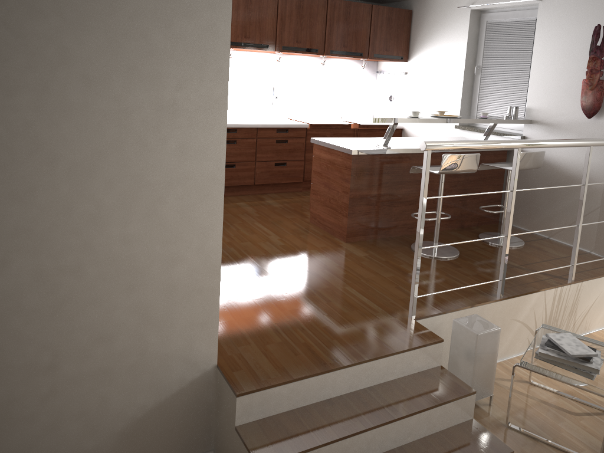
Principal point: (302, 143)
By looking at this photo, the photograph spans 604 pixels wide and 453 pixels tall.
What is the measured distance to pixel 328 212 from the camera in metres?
4.54

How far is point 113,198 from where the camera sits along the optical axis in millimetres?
2096

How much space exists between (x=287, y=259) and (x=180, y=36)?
7.19ft

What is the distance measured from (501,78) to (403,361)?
3633mm

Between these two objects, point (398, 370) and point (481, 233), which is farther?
point (481, 233)

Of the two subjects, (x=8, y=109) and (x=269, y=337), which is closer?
(x=8, y=109)

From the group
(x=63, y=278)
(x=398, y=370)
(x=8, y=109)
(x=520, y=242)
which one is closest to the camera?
(x=8, y=109)

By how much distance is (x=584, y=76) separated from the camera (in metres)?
4.47

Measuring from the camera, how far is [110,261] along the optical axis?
2.13 metres

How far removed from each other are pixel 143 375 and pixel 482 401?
1964 mm

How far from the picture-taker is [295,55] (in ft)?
21.0

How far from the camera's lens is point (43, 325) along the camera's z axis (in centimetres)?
204

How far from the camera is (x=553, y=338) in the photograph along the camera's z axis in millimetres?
2797

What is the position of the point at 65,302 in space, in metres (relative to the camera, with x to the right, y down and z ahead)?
(-0.95, 0.64, 2.07)

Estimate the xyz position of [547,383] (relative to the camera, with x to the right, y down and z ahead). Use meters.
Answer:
(1.54, 1.51, 3.24)

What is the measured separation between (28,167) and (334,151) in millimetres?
2833

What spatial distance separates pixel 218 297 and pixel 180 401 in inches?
19.9

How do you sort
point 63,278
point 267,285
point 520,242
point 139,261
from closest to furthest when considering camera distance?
point 63,278, point 139,261, point 267,285, point 520,242

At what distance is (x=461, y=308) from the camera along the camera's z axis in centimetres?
321

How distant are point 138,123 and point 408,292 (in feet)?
7.09

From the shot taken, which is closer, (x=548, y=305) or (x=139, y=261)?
(x=139, y=261)

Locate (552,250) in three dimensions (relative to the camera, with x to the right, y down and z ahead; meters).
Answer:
(2.16, 0.92, 4.45)

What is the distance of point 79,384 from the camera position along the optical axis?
84.4 inches
